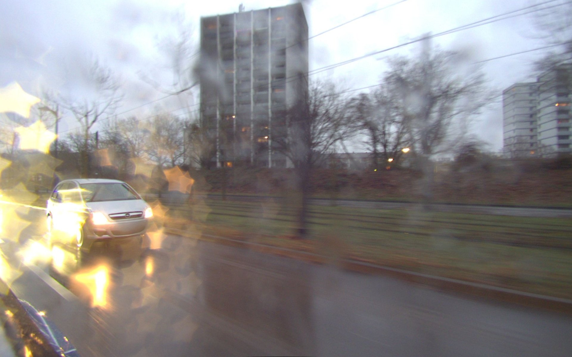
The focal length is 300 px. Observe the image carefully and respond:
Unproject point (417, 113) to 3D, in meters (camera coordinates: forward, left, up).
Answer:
(24.62, -11.28, 5.15)

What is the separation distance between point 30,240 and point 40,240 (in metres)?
0.25

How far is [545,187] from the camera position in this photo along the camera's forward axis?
19.6 m

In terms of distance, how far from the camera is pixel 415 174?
26509 millimetres

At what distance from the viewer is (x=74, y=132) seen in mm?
42093

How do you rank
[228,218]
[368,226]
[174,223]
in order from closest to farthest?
[368,226] → [174,223] → [228,218]

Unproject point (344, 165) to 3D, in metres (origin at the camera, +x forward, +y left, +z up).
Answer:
(37.55, -7.94, 1.46)

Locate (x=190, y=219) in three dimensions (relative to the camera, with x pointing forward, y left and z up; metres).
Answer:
(10.94, 3.34, -1.49)

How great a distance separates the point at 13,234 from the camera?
8761 mm

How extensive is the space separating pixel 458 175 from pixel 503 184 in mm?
3215

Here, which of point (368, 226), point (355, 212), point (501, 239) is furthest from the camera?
point (355, 212)

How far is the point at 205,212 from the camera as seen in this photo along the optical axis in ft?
43.7

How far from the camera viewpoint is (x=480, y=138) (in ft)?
83.5

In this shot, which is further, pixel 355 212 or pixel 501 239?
pixel 355 212

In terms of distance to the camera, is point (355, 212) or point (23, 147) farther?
point (23, 147)

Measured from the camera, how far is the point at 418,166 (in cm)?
3225

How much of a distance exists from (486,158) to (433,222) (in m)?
19.3

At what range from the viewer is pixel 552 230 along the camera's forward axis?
7.79m

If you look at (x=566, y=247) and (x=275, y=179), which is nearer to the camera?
(x=566, y=247)

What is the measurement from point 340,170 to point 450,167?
1047 centimetres

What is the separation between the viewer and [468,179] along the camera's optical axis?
23102 millimetres

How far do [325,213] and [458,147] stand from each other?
64.9ft

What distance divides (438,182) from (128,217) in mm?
23304
